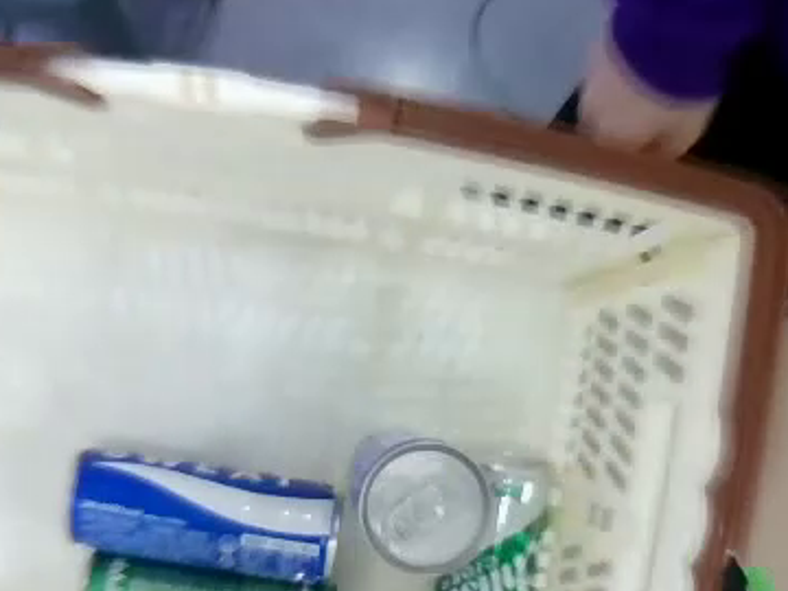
Query: Tell which is farther away: the blue can or the Shopping basket.
Result: The blue can
Query: Compute the norm of the vector from the Shopping basket @ column 756, row 416 to the blue can @ column 200, row 506. In millimeters, please.
Result: About 251 mm
Query: Does the blue can stretch wider than 20 mm? Yes or no?
Result: Yes
